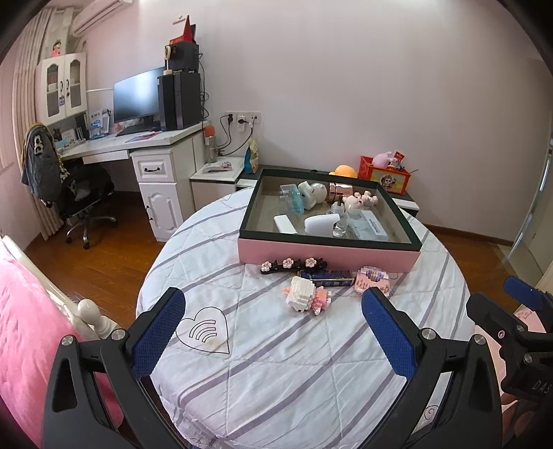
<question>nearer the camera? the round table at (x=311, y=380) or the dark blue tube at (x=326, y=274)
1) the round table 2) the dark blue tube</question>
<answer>1)</answer>
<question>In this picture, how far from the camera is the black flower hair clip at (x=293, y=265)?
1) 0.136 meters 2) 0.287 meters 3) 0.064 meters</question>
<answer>2)</answer>
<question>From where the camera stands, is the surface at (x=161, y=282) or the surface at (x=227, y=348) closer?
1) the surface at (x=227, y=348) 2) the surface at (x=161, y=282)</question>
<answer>1)</answer>
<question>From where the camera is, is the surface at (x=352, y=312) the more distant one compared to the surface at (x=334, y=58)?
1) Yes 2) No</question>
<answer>2)</answer>
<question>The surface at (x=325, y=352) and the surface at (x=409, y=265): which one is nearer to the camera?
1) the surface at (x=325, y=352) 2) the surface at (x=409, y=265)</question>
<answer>1)</answer>
